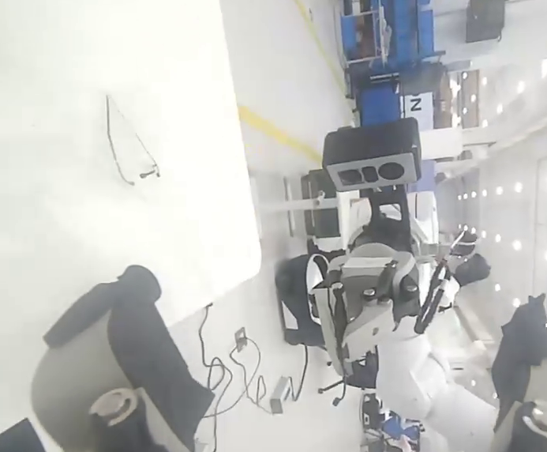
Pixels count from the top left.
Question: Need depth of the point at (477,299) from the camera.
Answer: It's 655 cm away.

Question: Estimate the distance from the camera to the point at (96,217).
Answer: The camera is 40 cm from the point at (96,217).

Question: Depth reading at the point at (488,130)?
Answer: Approximately 626 cm.

